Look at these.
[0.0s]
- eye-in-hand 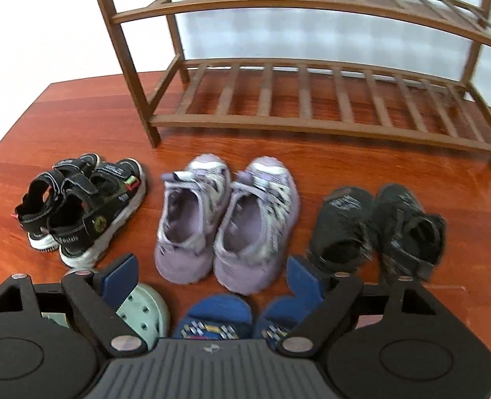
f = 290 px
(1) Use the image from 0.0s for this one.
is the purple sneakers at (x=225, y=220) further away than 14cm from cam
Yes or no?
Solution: Yes
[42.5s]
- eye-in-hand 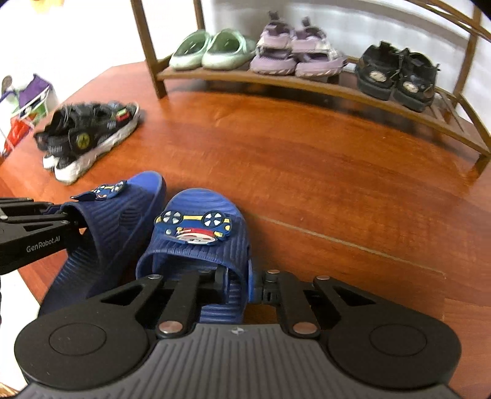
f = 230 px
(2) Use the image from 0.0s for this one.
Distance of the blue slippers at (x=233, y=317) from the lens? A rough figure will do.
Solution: About 30cm
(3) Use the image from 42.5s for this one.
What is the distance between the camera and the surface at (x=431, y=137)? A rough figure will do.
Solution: About 31cm
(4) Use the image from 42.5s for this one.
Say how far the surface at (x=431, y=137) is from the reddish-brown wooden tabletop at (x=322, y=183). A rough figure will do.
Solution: About 30cm
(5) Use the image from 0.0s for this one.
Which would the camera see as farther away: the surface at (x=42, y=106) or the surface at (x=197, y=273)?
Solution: The surface at (x=42, y=106)
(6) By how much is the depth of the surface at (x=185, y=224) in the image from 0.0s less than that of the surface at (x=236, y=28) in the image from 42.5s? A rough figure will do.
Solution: 13cm
